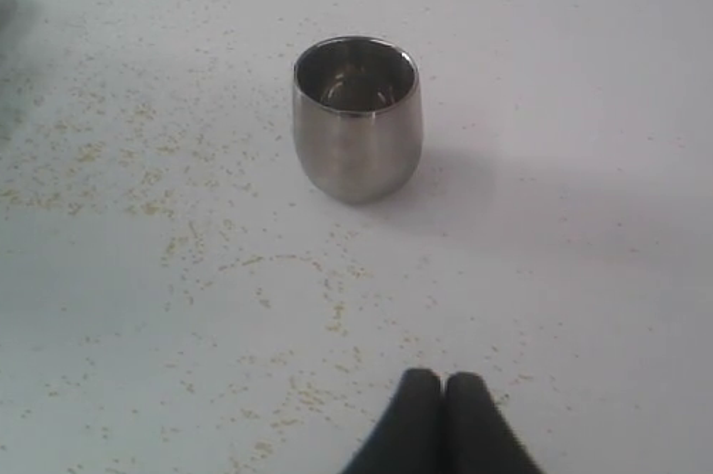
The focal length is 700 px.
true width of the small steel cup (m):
0.069
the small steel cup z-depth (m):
0.358
